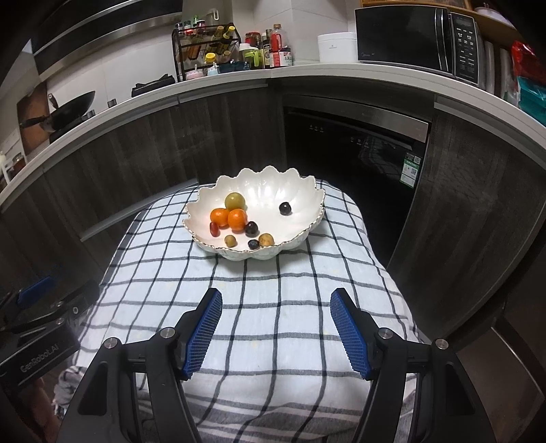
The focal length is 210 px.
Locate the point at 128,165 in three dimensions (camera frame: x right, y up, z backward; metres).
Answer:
(-0.533, 0.251, -0.589)

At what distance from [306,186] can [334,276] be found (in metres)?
0.217

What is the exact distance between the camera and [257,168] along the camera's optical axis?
2.977 feet

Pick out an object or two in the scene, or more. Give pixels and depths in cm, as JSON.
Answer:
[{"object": "checked cloth", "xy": [273, 290], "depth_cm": 32.8}, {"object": "green-yellow round fruit", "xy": [235, 201], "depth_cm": 45.7}, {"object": "built-in oven", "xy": [355, 150], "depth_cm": 56.4}, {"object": "white scalloped bowl", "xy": [273, 190], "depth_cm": 50.4}]

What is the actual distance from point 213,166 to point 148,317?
0.653 m

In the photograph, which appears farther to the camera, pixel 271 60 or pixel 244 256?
pixel 271 60

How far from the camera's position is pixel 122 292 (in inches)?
12.85

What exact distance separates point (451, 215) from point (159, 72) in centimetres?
121.1

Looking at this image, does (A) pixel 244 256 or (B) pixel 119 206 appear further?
(B) pixel 119 206

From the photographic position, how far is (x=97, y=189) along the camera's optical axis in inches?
21.82

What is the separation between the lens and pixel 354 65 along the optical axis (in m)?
0.370

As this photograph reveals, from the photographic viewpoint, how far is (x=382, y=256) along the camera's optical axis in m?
0.654

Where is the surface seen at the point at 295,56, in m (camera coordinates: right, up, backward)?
(0.088, 0.828, -0.704)

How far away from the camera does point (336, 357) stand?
23.0cm

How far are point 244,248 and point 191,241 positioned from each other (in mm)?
129

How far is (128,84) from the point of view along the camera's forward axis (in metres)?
0.573

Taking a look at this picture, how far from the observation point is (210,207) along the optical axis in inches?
18.45

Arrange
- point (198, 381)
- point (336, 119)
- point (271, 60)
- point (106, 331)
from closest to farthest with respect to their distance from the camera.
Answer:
point (198, 381), point (106, 331), point (336, 119), point (271, 60)
